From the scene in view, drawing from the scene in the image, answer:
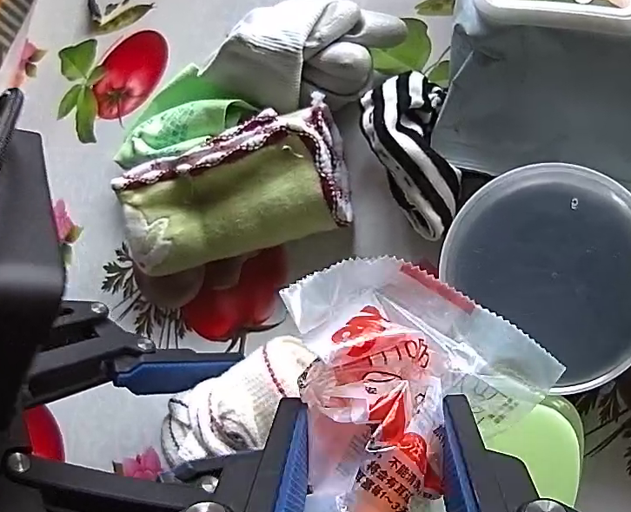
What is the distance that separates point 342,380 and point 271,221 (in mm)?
123

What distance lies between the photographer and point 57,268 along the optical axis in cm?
9.2

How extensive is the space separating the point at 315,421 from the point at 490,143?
0.13 metres

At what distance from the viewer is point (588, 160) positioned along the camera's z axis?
0.572ft

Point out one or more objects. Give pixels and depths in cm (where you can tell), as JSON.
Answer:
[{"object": "lidded plastic tub", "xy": [553, 276], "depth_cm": 14.9}, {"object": "crinkly clear packet", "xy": [396, 406]}]

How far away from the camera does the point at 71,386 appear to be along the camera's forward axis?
0.19 m

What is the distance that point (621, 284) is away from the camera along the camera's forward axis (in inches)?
5.44

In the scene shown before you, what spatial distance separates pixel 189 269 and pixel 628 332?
20.9cm

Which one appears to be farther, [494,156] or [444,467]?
[494,156]

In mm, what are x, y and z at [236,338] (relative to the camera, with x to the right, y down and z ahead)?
(-38, 39, 252)

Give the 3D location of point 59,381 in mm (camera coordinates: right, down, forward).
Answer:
(-97, 46, 181)

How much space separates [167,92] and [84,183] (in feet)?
0.29

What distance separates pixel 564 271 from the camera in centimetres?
14.7

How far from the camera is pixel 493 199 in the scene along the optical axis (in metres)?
0.16

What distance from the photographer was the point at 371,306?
12.6cm

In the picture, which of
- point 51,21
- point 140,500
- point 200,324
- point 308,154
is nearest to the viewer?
point 140,500

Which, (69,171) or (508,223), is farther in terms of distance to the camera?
(69,171)

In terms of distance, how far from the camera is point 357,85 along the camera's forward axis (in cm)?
23.3
